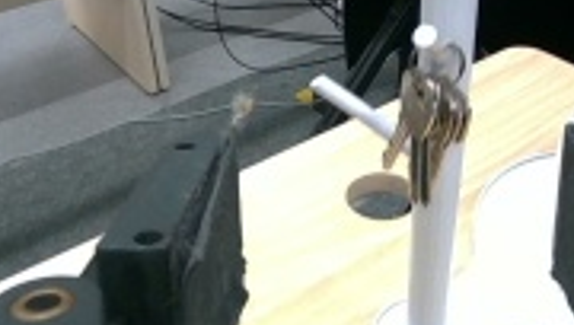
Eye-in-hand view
For this image, is the camera closer to the point at (138, 65) or not, when compared with the point at (170, 224)?
Answer: No
Which is farther out, the point at (342, 180) or the point at (269, 4)?
Answer: The point at (269, 4)
Based on this photo, what's the distance between the point at (259, 138) and the point at (352, 84)?
Answer: 0.27 m
What's the z-distance of the point at (553, 176) from the camera?
Answer: 0.45 m
Along the viewing direction, how far away is the point at (259, 138)?
Answer: 1.66 m
I'd like the distance from the camera to the point at (352, 84).
Answer: 1.52 m
